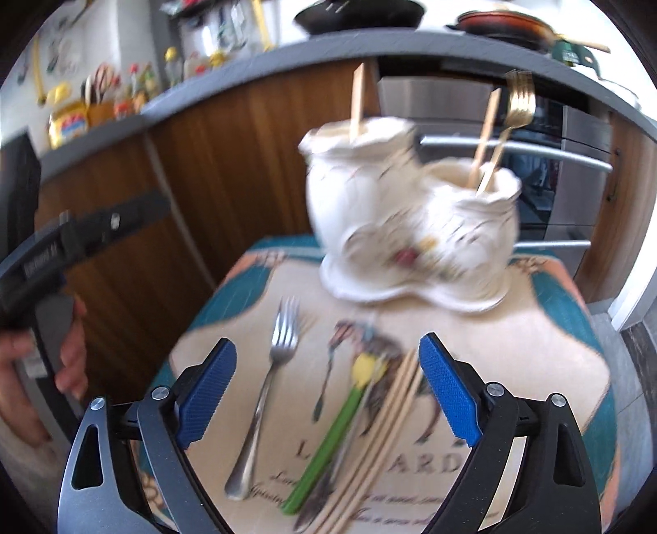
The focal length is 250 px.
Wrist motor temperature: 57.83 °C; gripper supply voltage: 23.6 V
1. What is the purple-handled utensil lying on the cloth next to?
Its handle is green, not purple; it lies beside the wooden chopsticks.
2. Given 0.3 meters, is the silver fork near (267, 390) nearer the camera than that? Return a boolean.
true
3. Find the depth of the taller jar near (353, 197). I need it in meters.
0.162
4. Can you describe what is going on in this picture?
A gripper with blue pads is held over a small cloth-covered table in a kitchen, where a fork, a green-handled utensil and wooden sticks are lying. A white decorated double jar stands at the back of the table with more utensils in it. Behind it are wooden cabinets, an oven and a curved grey counter, and a hand is holding a black device on the left.
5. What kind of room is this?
A kitchen.
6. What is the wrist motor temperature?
57.83 °C
